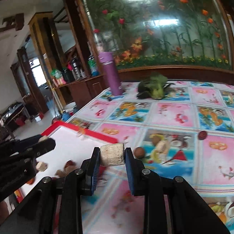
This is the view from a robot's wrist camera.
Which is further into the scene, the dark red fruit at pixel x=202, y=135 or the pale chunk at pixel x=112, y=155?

the dark red fruit

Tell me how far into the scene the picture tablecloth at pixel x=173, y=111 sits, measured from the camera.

approximately 317 mm

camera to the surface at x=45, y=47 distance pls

approximately 1449 mm

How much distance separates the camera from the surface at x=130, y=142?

approximately 257 mm

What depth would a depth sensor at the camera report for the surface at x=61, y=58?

approximately 1794 mm

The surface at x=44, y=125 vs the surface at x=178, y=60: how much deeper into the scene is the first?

approximately 1329 mm

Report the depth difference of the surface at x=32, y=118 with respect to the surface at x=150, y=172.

approximately 3005 mm

